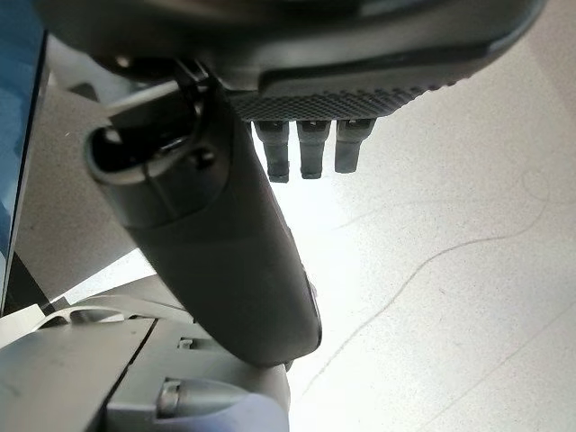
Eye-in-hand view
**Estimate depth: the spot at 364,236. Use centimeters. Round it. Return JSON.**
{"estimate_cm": 60}

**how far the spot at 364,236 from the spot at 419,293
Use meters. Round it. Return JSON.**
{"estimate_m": 0.17}

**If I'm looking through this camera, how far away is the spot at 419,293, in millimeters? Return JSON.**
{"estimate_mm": 592}

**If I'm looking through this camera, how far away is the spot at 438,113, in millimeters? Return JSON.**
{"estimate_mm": 614}

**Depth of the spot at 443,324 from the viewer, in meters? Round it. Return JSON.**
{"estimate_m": 0.59}

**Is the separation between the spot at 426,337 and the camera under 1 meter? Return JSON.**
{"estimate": true}

